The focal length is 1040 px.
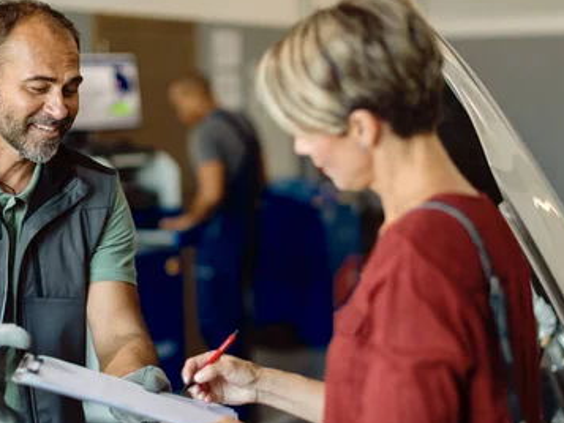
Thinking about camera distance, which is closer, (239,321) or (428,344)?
(428,344)

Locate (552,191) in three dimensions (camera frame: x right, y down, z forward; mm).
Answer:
(449, -33, 1728)

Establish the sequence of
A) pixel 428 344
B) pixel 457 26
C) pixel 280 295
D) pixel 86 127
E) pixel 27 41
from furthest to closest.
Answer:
pixel 457 26
pixel 280 295
pixel 86 127
pixel 27 41
pixel 428 344

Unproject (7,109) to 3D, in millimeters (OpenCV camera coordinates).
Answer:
(-503, -186, 1924)

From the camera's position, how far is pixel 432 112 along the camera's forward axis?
1359 mm

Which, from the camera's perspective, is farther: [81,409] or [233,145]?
[233,145]

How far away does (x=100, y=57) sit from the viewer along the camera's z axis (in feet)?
19.0

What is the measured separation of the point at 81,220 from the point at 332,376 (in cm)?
85

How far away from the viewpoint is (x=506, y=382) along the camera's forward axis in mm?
1316

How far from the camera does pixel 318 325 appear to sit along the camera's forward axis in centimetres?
711

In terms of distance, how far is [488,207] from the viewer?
1.35 metres

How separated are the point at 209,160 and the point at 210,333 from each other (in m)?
1.04

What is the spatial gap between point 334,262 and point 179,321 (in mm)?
1763

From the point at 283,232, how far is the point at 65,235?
17.0 feet

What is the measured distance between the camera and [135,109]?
6137mm

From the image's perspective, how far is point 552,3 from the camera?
336 inches

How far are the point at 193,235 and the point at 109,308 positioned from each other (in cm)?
379

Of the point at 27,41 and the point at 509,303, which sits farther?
the point at 27,41

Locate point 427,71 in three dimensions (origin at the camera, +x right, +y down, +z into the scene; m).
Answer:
(0.19, -0.18, 1.34)

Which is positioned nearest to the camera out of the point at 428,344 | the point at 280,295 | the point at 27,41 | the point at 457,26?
the point at 428,344

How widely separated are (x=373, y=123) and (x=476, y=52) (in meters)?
7.79

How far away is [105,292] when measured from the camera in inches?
81.5

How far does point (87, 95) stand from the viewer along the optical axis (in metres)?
5.73
